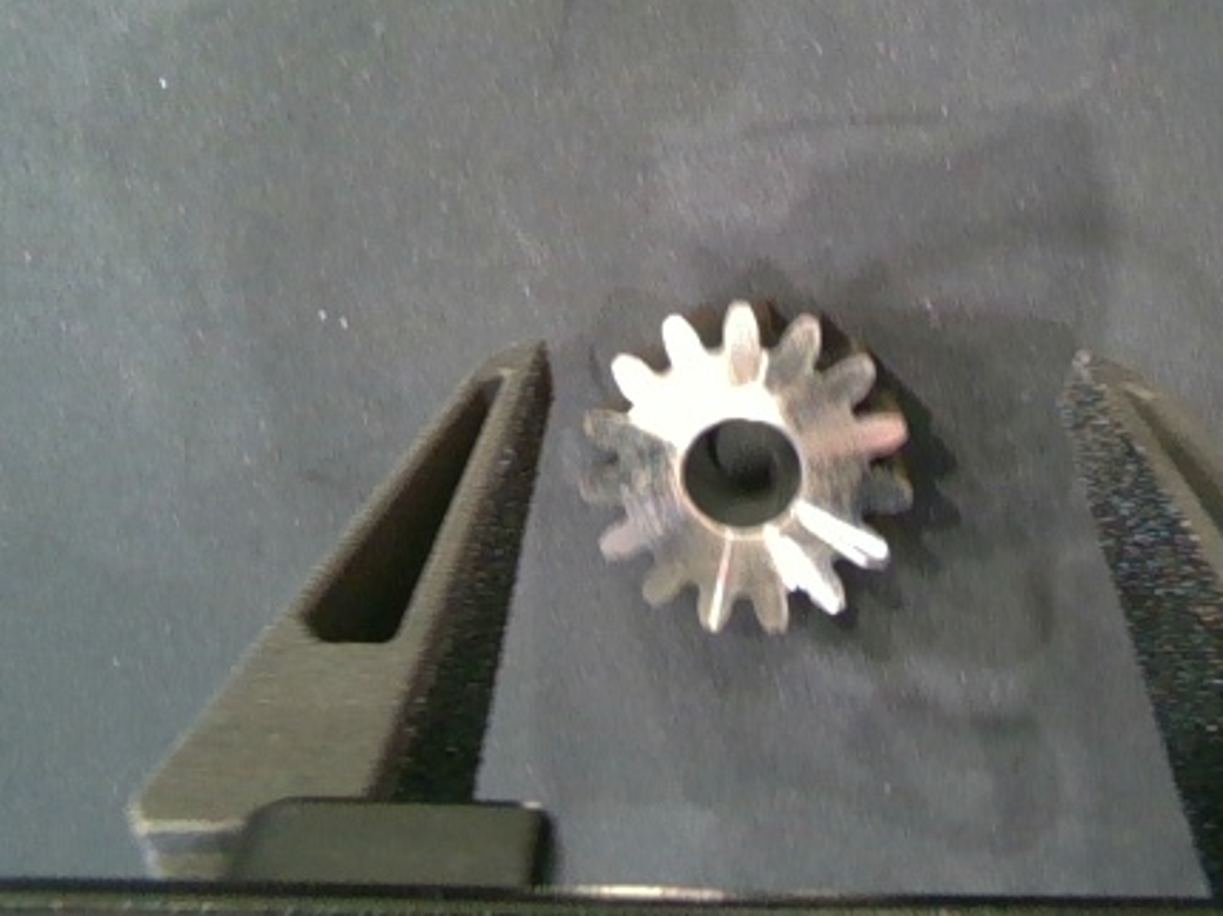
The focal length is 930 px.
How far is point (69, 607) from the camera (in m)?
0.156
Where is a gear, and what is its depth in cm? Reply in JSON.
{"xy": [740, 476], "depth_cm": 12.7}
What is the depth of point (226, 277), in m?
0.143
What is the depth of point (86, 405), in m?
0.149
